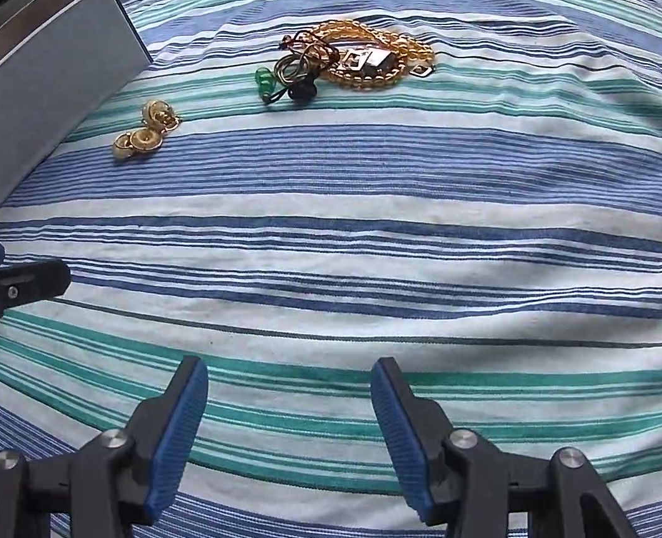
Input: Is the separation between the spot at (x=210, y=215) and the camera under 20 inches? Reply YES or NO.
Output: YES
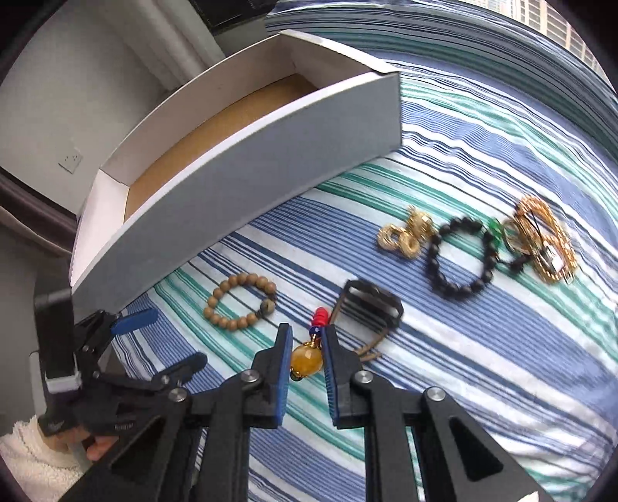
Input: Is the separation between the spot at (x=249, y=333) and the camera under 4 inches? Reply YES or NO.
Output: NO
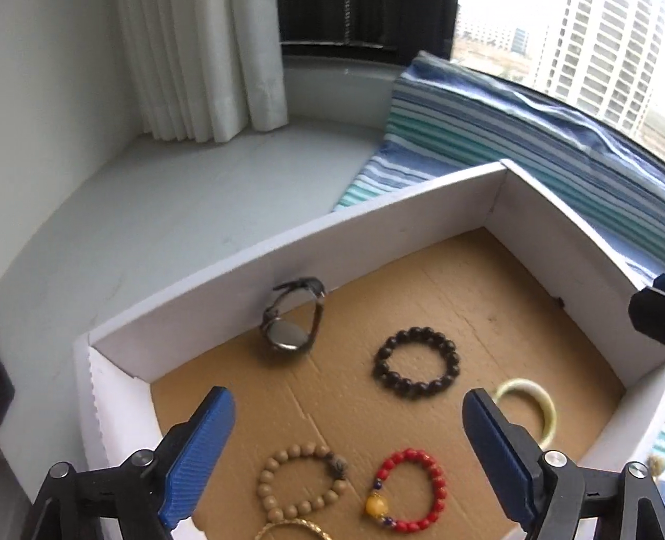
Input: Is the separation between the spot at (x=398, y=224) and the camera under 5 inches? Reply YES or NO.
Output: NO
